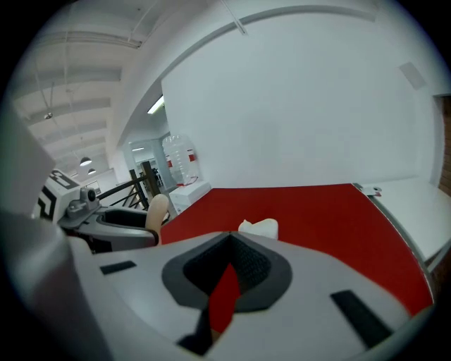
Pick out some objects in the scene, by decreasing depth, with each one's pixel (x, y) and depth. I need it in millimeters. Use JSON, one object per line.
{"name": "white box", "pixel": [182, 197], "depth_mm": 827}
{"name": "white plastic object", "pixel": [177, 147], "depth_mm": 805}
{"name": "white plastic object", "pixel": [268, 228], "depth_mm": 351}

